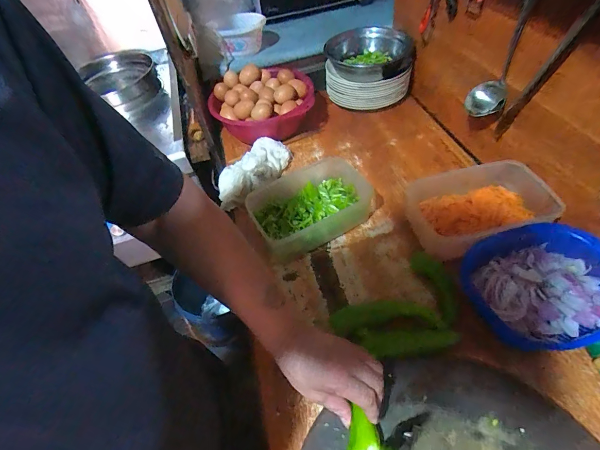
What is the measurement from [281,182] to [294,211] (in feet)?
0.32

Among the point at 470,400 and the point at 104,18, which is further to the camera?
the point at 104,18

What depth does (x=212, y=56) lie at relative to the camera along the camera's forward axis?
2.879 ft

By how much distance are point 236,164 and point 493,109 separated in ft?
1.77

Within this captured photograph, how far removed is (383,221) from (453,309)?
208 millimetres

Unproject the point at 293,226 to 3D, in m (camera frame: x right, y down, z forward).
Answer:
(-0.012, 0.003, 0.604)

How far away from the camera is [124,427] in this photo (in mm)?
218

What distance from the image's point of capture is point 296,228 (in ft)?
1.96

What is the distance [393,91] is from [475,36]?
0.19 meters

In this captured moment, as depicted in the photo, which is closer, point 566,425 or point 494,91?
point 566,425

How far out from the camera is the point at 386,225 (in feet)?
2.07

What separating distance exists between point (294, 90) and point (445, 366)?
0.65 metres

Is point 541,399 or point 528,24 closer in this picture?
point 541,399

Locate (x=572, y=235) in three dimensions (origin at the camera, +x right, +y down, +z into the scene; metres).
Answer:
(0.410, 0.015, 0.485)

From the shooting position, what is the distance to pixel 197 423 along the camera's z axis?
0.31m

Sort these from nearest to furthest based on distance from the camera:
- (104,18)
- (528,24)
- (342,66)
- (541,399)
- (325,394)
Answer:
1. (325,394)
2. (541,399)
3. (528,24)
4. (342,66)
5. (104,18)

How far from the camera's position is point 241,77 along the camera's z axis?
80.4 cm

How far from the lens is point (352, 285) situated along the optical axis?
1.861 ft

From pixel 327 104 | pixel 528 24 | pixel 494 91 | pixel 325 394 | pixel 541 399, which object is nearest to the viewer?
pixel 325 394

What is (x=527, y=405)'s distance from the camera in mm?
399

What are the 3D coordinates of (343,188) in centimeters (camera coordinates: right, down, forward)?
(8.8, -7.4, 65.2)

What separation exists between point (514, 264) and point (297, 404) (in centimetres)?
39.6

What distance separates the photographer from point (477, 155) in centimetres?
67.3
